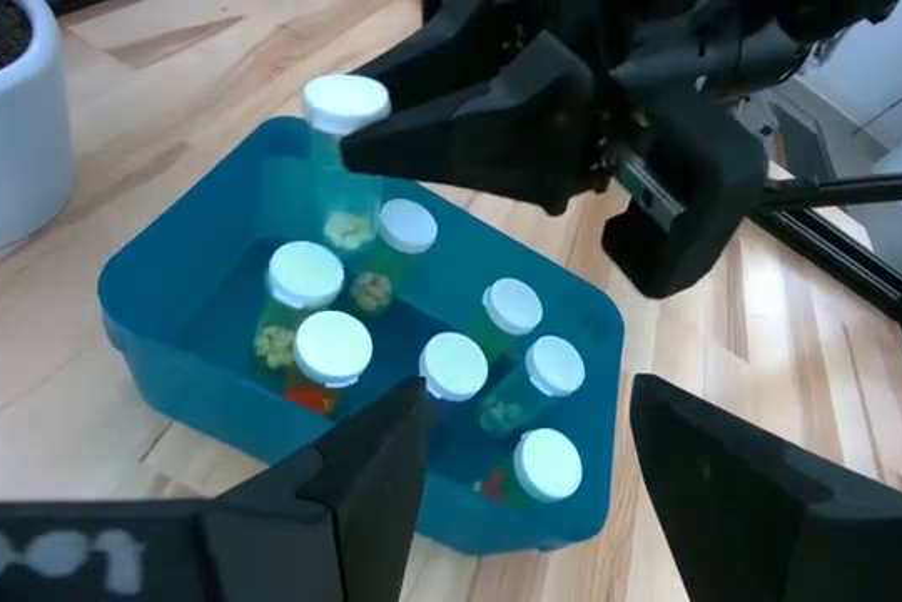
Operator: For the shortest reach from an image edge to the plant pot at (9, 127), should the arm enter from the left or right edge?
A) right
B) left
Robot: B)
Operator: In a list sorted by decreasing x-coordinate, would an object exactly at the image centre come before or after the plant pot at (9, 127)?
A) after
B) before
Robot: B)
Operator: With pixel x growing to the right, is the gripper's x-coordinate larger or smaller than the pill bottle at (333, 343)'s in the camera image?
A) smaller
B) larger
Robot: B)
